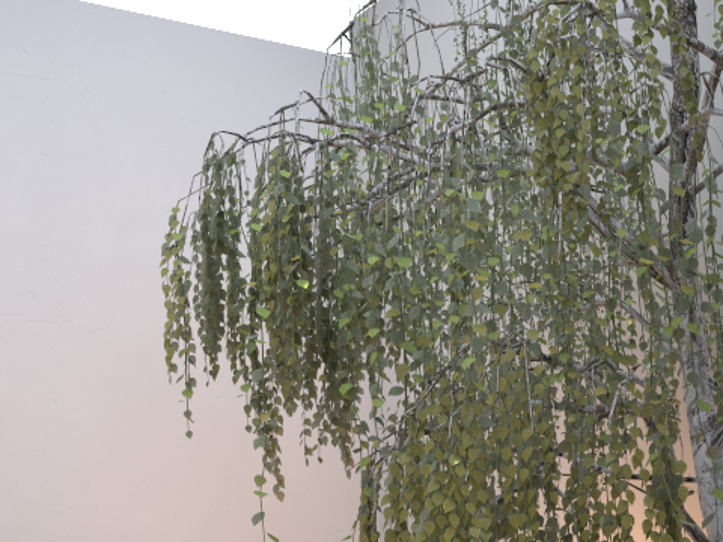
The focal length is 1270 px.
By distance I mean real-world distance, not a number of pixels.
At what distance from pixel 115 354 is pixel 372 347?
2.47 metres

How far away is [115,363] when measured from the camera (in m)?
4.73

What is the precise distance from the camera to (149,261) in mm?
4897

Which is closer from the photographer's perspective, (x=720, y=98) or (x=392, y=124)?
(x=392, y=124)

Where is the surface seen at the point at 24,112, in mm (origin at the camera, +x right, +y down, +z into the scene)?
(-1167, -537, 4796)

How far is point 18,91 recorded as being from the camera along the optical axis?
480cm

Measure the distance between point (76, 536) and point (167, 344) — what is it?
1.92 meters

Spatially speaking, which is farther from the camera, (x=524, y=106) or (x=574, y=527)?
(x=524, y=106)

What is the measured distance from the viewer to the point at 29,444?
4512mm

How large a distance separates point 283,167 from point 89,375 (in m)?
2.19

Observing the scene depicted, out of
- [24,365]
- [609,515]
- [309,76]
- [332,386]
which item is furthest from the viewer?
[309,76]

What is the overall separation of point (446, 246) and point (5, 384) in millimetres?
2791

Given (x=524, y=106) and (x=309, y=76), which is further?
(x=309, y=76)

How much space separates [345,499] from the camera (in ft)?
16.6

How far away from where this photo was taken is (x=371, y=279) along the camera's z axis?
2.45 metres

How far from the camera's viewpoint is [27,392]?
455 cm

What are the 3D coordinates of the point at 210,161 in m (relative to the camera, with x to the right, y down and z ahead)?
(-0.32, -0.23, 2.86)

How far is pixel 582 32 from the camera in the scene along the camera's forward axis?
2.31 m

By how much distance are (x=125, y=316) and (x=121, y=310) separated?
1.0 inches

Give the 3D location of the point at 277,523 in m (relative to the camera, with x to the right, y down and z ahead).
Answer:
(-0.31, 0.97, 4.90)

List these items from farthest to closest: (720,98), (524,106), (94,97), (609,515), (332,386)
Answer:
(94,97) → (720,98) → (332,386) → (524,106) → (609,515)

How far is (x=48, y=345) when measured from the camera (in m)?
4.63

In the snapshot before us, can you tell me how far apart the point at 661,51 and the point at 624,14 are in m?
1.47
